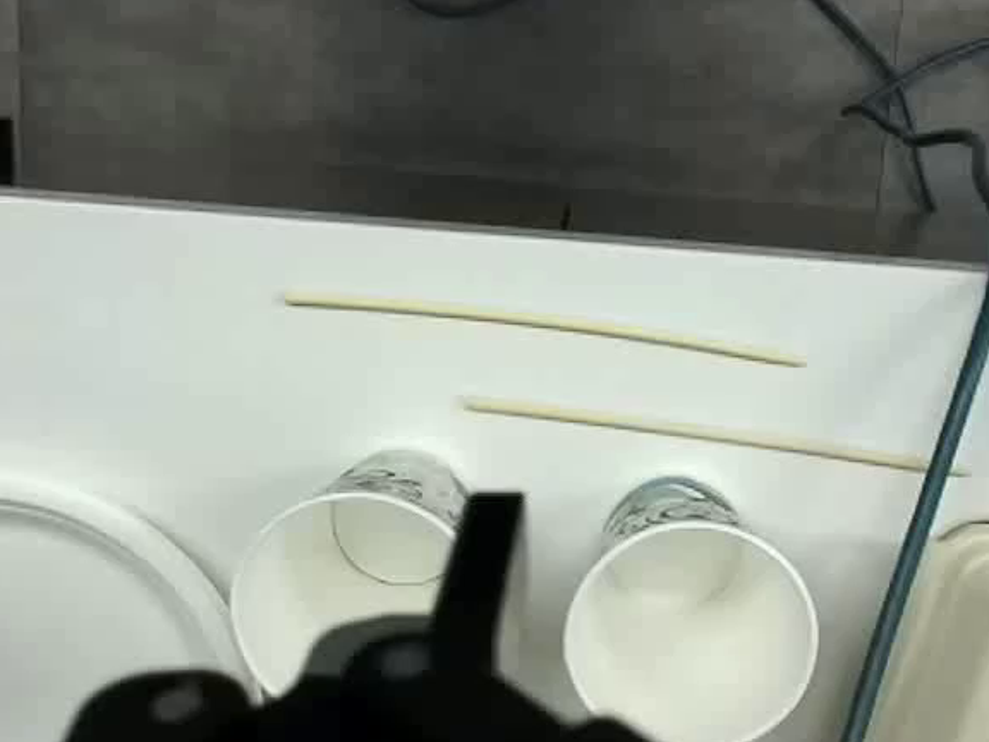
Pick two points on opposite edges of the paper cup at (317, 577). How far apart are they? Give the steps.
Actual span: about 11.1 cm
Endpoints: (233, 624), (466, 496)
Span in pixels = sqrt((466 - 233)^2 + (624 - 496)^2) = 266 px
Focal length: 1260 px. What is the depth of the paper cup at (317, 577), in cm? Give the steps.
Depth = focal length * actual span / span in pixels = 1260 * 11.1 / 266 = 52.6 cm
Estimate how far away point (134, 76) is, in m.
1.362
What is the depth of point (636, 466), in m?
0.543
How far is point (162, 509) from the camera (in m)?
0.543
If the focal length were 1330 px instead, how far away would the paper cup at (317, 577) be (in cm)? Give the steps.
Depth = focal length * actual span / span in pixels = 1330 * 11.1 / 266 = 55.5 cm
